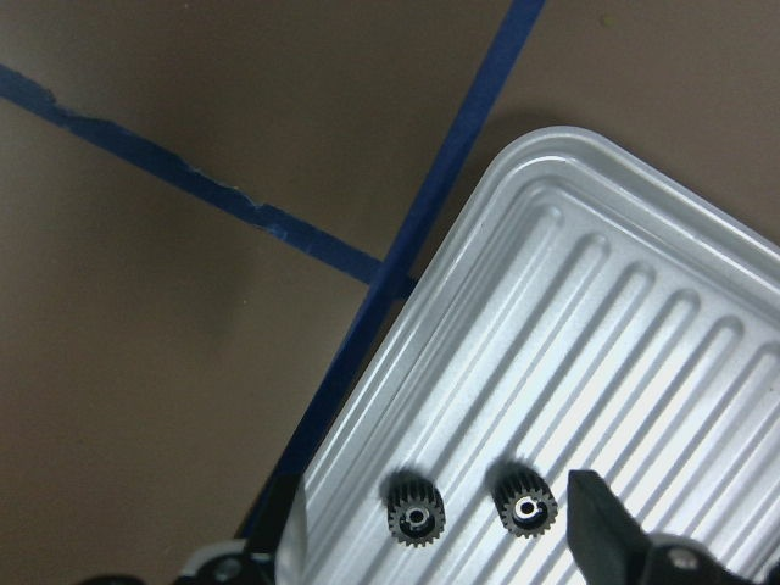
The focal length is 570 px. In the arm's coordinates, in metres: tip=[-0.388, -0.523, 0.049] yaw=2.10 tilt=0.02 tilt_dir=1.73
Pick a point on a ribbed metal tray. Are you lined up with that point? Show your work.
Ribbed metal tray: at (572, 280)
Spot straight below the gripper: (420, 426)
Error right in the picture ≈ 0.056 m
Error up in the picture ≈ 0.056 m
Picture right, in the arm's axes = (cos(yaw), sin(yaw)) = (cos(2.10), sin(2.10)) = (-0.505, 0.863)
Picture up, in the arm's axes = (-sin(yaw), cos(yaw)) = (-0.863, -0.505)
Move = error right × picture right + error up × picture up = 0.056 × (-0.505, 0.863) + 0.056 × (-0.863, -0.505) = (-0.077, 0.020) m
New position = tip + move = (-0.388, -0.523) + (-0.077, 0.020) = (-0.465, -0.503) m
Length of the move = √((-0.077)² + 0.020²) = 0.080 m
Lined up (within 0.02 m)? 0.080 ≥ 0.02, so no
